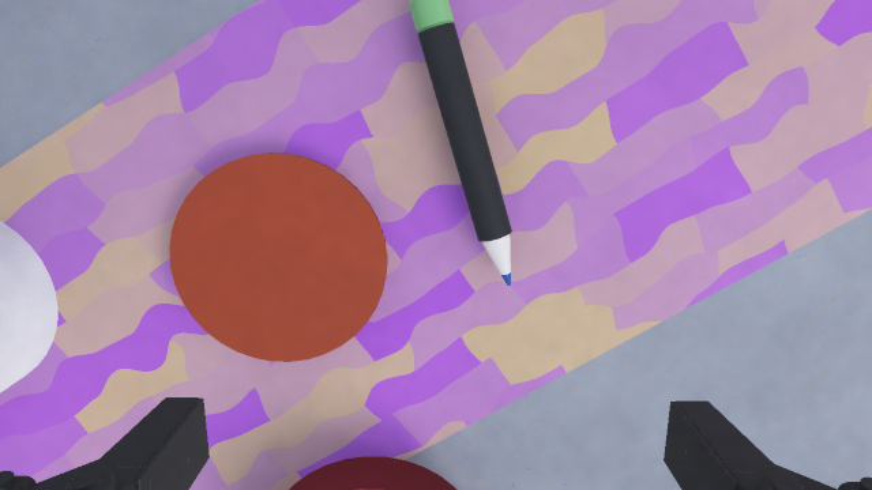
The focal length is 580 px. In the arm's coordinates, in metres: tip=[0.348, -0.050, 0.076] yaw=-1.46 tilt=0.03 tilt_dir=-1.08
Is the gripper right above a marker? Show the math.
Marker: at (463, 128)
Going straight down, the gripper lands at: (429, 274)
Error right in the picture ≈ 0.013 m
Error up in the picture ≈ 0.064 m
Picture right, in the arm's axes = (cos(yaw), sin(yaw)) = (cos(-1.46), sin(-1.46)) = (0.111, -0.994)
Picture up, in the arm's axes = (-sin(yaw), cos(yaw)) = (0.994, 0.111)
Move = error right × picture right + error up × picture up = 0.013 × (0.111, -0.994) + 0.064 × (0.994, 0.111) = (0.065, -0.006) m
Target = tip + move = (0.348, -0.050) + (0.065, -0.006) = (0.413, -0.056) m
Length of the move = √(0.065² + (-0.006)²) = 0.065 m
Lined up (within 0.02 m)? 0.065 ≥ 0.02, so no
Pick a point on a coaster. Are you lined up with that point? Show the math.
Coaster: at (278, 256)
Going straight down, the gripper lands at: (429, 274)
Error right in the picture ≈ -0.064 m
Error up in the picture ≈ 0.009 m
Picture right, in the arm's axes = (cos(yaw), sin(yaw)) = (cos(-1.46), sin(-1.46)) = (0.111, -0.994)
Picture up, in the arm's axes = (-sin(yaw), cos(yaw)) = (0.994, 0.111)
Move = error right × picture right + error up × picture up = -0.064 × (0.111, -0.994) + 0.009 × (0.994, 0.111) = (0.002, 0.065) m
Target = tip + move = (0.348, -0.050) + (0.002, 0.065) = (0.350, 0.015) m
Length of the move = √(0.002² + 0.065²) = 0.065 m
Lined up (within 0.02 m)? 0.065 ≥ 0.02, so no
